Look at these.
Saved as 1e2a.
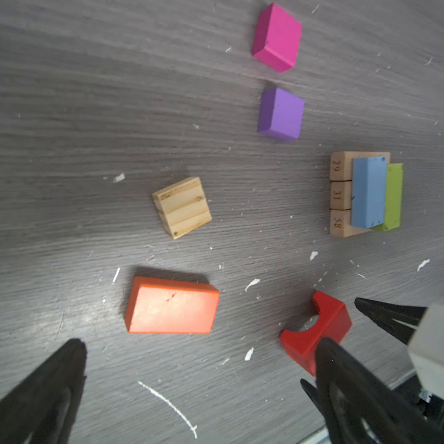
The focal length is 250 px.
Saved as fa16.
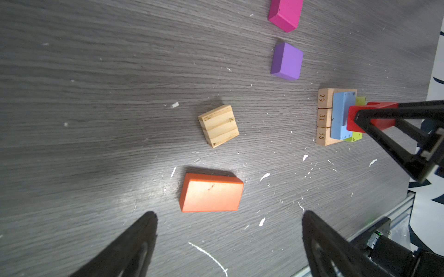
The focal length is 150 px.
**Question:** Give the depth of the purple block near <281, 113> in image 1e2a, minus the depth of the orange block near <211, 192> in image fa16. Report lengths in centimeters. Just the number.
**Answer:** 3.6

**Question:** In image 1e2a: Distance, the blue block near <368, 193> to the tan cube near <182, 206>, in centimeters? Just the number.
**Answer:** 17.6

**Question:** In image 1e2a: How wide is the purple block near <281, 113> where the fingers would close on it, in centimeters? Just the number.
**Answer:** 3.4

